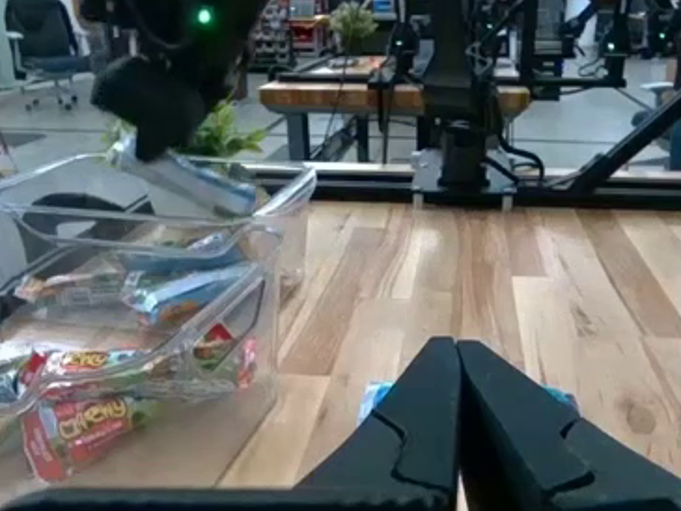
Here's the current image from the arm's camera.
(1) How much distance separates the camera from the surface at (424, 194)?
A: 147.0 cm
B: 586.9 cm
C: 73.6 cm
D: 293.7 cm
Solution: C
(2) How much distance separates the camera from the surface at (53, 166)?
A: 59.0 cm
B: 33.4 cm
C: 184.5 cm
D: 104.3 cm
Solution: A
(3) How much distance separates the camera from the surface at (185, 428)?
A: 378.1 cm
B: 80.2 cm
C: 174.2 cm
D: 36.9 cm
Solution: D
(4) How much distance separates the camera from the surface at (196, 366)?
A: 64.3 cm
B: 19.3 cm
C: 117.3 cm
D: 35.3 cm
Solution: D
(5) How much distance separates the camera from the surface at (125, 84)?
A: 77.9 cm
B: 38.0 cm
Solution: B
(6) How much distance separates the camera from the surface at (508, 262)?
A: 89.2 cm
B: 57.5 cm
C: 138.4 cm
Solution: B
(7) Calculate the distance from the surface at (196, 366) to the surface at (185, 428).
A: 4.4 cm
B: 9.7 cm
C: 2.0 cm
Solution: A
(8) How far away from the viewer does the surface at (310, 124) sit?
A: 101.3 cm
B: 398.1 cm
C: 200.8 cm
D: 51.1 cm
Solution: C
